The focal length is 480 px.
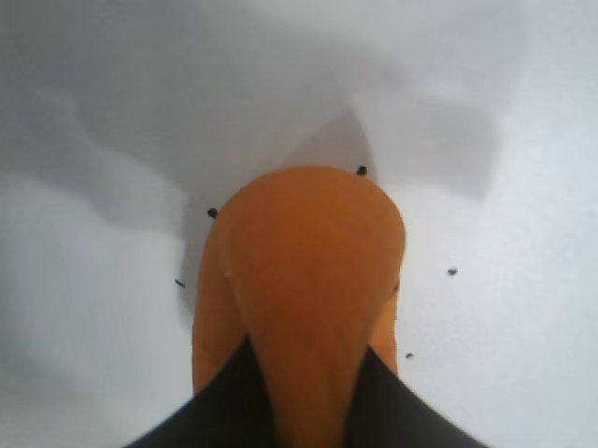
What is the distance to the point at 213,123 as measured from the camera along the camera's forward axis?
5.95 inches

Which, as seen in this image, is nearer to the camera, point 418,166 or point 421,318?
point 418,166

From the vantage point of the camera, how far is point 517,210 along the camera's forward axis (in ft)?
0.51

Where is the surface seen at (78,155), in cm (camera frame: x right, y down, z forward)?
(-7.4, -1.9, 16.0)

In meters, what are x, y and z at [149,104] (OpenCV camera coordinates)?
(-0.047, -0.034, 0.150)

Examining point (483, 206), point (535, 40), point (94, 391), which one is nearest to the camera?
point (535, 40)

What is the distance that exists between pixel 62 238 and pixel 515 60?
6.31 inches

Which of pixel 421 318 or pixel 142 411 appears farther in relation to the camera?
pixel 142 411

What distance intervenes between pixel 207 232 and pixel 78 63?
0.216ft

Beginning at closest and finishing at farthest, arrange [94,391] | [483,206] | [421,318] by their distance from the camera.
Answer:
[483,206] < [421,318] < [94,391]

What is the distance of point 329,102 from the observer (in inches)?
5.70

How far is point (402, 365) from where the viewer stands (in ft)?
0.60

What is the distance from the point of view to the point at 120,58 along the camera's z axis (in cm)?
14.5

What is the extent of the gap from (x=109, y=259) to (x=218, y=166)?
0.06 m

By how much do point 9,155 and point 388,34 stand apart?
0.423 feet

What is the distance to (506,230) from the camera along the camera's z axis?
0.16 meters

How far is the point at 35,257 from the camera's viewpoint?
0.588 feet

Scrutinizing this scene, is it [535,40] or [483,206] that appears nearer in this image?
[535,40]

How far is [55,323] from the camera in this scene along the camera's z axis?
0.19m

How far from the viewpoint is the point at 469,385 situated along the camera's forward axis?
0.610 ft

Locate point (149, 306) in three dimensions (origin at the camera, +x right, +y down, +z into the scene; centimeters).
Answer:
(-5.8, 3.6, 18.4)

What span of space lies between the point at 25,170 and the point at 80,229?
2.6 cm

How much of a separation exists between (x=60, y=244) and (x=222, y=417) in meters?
0.13
